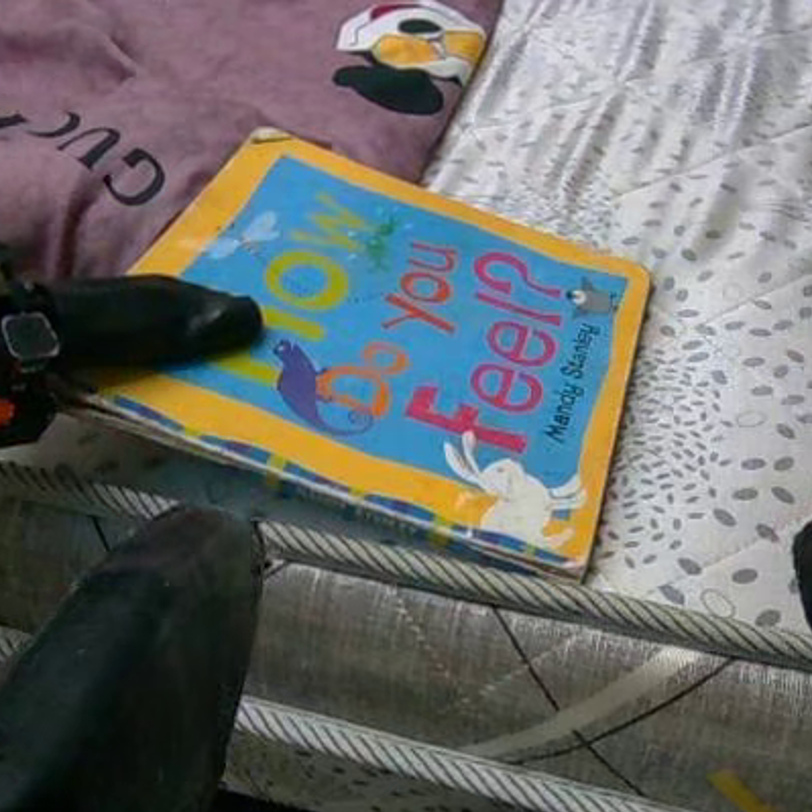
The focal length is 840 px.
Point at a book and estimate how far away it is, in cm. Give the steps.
Pixel: (430, 385)
Edge pixels: (144, 258), (615, 433)
Size in the image = √((615 - 144)² + (433 - 258)²) = 502 px
True size ≈ 18.9 cm
Depth = focal length × true size / size in the image = 840 × 18.9 / 502 = 31.6 cm
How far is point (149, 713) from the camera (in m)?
0.07
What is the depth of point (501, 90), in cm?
48.5
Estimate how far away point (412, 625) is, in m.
0.27
